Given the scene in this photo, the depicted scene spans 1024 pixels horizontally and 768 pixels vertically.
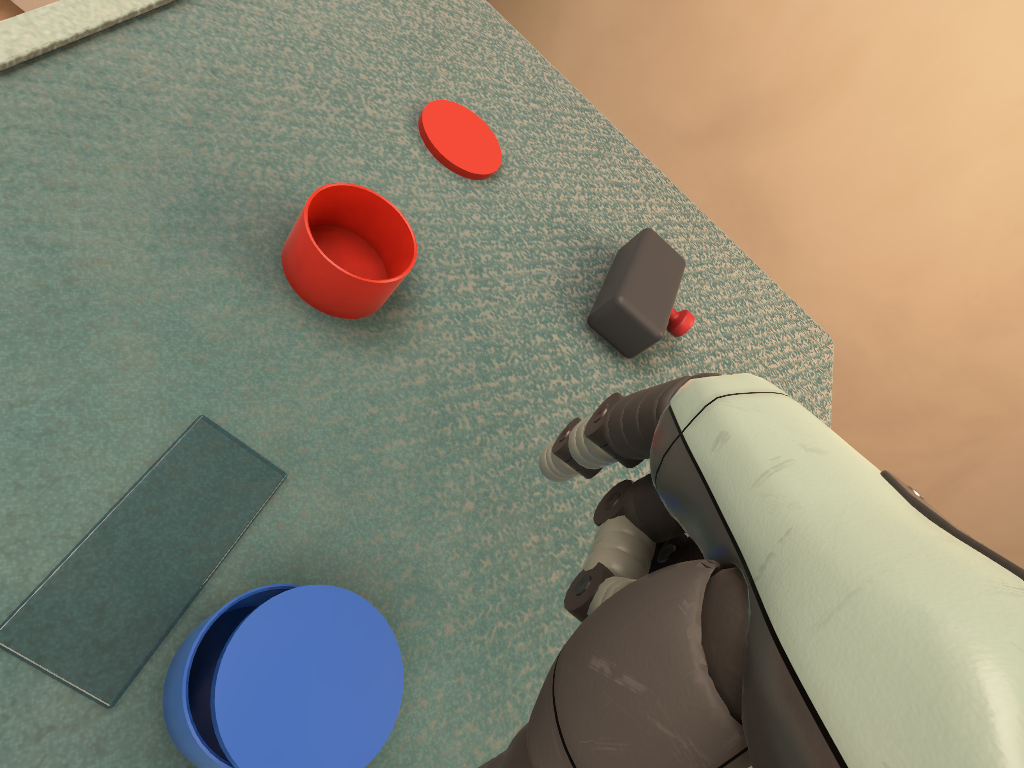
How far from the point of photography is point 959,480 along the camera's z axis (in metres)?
1.88

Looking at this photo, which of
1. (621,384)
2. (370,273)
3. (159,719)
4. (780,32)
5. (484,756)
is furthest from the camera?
(780,32)

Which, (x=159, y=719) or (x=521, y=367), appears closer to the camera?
(x=159, y=719)

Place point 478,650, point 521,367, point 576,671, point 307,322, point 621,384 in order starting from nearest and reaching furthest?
1. point 576,671
2. point 478,650
3. point 307,322
4. point 521,367
5. point 621,384

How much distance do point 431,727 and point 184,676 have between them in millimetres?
152

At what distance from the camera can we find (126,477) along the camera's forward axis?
340mm

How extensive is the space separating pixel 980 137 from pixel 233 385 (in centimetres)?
150.2

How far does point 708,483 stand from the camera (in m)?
0.11

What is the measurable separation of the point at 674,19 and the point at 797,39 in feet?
0.81

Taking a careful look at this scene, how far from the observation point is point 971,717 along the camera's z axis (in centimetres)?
6.2

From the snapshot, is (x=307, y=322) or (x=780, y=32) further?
(x=780, y=32)

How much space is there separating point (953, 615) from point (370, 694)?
0.29 meters

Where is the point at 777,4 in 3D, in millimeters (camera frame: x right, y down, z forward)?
(514, -734, 1267)

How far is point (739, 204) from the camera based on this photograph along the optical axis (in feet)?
5.12

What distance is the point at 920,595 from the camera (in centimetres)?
7.2

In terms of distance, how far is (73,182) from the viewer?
39.2cm

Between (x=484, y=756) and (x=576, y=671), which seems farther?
(x=484, y=756)

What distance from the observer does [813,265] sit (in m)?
1.60

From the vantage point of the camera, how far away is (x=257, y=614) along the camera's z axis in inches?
11.60

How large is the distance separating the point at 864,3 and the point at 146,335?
4.547ft

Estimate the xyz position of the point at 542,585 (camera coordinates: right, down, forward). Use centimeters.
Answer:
(2.1, 14.1, 45.7)

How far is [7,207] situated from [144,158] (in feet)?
0.29

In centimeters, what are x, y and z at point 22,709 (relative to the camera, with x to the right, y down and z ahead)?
(-20.9, 13.9, 28.0)
